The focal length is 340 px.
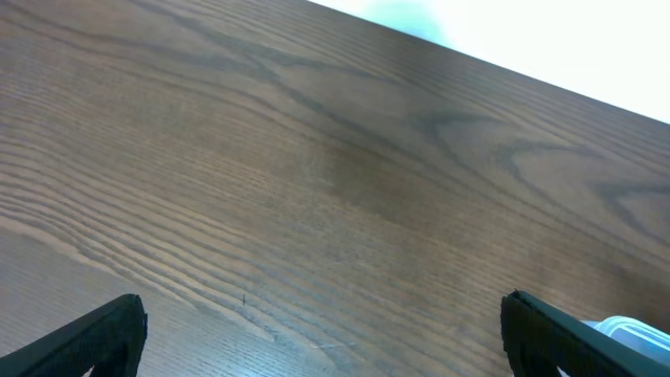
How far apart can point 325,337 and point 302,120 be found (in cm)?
21.6

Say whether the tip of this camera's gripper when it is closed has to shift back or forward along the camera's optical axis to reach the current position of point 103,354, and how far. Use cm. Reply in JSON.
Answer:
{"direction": "back", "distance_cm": 2.6}

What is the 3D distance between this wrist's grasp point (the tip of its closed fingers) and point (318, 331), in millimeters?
234

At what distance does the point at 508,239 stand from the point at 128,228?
1.222 feet

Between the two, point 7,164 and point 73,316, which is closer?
point 73,316

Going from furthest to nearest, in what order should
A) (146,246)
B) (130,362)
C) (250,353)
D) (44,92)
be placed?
(44,92) > (146,246) > (250,353) > (130,362)

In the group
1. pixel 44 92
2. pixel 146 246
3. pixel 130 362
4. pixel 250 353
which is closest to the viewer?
pixel 130 362

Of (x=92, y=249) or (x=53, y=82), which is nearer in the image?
(x=92, y=249)

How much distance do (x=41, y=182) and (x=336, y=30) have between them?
0.349 m

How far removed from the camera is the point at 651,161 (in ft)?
1.177

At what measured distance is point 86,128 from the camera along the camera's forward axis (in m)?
0.354

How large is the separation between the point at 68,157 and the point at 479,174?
424 mm

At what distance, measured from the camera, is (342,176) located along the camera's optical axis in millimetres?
347

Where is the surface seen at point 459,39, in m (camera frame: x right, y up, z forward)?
(0.140, 0.173, 0.389)

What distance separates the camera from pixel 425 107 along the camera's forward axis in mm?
369

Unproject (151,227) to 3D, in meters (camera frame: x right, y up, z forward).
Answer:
(-0.181, -0.037, 0.329)

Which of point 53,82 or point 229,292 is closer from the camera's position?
point 229,292

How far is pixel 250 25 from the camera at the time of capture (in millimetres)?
391

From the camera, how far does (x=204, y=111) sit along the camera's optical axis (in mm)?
362

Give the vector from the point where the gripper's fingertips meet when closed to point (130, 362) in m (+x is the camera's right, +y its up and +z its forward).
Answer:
(-0.048, -0.008, -0.015)

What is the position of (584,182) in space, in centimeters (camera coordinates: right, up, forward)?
(25.8, 0.7, 35.1)

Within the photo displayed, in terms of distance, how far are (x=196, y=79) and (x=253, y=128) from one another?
0.089 metres

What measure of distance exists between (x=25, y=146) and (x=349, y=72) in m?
0.347

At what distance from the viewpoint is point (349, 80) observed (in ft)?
1.231

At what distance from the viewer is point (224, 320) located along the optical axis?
309mm

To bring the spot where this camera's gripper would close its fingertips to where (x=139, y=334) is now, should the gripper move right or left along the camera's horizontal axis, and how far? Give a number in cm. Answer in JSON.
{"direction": "left", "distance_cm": 4.8}

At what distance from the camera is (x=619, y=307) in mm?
320
